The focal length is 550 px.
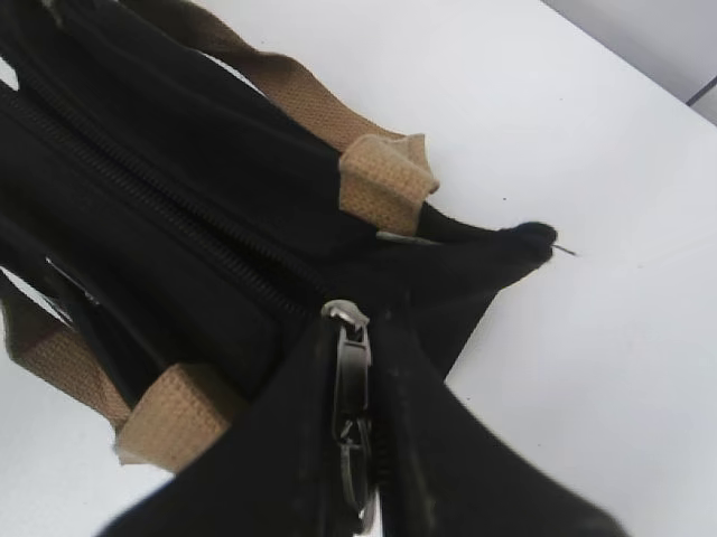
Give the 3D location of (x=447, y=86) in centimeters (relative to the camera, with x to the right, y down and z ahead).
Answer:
(5.5, -10.3, 34.9)

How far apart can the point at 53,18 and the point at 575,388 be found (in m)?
0.297

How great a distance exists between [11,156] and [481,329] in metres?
0.245

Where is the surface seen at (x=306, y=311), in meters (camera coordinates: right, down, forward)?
(-0.014, 0.016, 0.136)

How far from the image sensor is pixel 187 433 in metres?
0.138

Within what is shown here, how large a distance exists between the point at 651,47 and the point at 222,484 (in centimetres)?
38.3

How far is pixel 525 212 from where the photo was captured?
33.1cm

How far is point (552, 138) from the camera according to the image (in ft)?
1.111

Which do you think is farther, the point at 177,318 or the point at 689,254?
the point at 689,254

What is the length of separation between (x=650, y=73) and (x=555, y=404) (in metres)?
0.222

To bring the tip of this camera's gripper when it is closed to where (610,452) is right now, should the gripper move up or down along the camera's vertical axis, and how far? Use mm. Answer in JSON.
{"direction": "down", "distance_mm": 86}

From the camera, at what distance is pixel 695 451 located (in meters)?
0.302

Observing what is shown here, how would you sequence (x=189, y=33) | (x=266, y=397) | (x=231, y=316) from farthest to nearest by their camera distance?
(x=189, y=33) > (x=231, y=316) > (x=266, y=397)

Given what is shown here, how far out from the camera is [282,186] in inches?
6.11

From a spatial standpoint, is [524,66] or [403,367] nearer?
[403,367]

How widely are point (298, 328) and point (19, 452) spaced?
0.274 m

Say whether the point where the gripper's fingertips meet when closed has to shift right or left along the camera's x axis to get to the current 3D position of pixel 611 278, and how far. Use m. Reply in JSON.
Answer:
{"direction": "right", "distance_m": 0.146}

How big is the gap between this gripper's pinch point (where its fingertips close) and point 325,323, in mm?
14

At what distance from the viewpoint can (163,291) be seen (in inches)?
5.70

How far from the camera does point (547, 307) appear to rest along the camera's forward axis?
31.9cm

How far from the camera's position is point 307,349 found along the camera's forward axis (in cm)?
10.1

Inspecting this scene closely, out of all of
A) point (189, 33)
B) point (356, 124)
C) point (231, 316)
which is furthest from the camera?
point (356, 124)

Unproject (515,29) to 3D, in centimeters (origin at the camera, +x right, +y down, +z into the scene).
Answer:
(9.9, -14.0, 35.4)

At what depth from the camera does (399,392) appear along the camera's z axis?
88mm

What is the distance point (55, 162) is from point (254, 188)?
0.173 ft

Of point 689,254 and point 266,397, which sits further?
point 689,254

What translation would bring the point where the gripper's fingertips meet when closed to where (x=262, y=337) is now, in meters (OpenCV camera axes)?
(-0.023, -0.003, 0.016)
